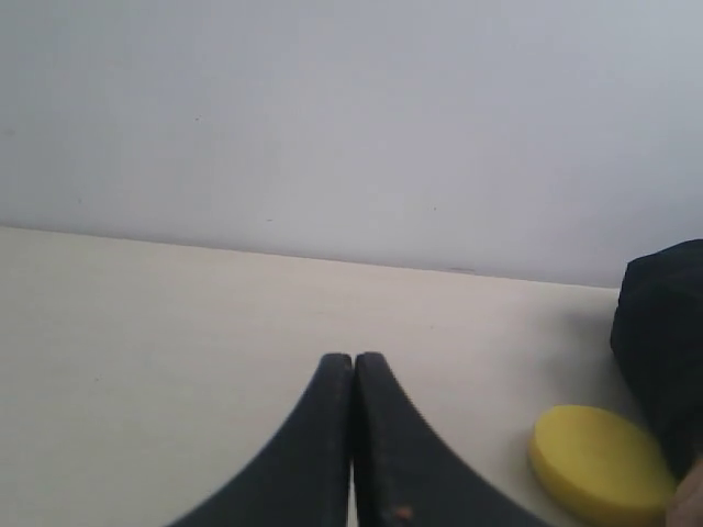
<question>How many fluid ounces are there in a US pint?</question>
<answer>There are 16 US fluid ounces in a US pint.</answer>
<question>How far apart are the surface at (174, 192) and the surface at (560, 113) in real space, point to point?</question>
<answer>About 18.9 inches</answer>
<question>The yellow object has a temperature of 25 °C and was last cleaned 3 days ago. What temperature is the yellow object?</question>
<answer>The yellow object is at 25 °C.</answer>
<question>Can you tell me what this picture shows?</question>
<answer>A pale tabletop against a plain light wall, with a rounded yellow object and a dark object at the right and dark pointed gripper jaws at the bottom centre.</answer>
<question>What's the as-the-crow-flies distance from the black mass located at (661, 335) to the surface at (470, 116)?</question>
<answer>About 12.5 inches</answer>
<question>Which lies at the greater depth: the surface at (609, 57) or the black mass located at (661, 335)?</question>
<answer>The surface at (609, 57)</answer>
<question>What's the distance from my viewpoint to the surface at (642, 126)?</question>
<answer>About 24.7 inches</answer>
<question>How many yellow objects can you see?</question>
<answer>Just one.</answer>
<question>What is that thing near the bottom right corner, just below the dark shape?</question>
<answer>It is a rounded, flat-topped yellow object resting on the pale surface.</answer>
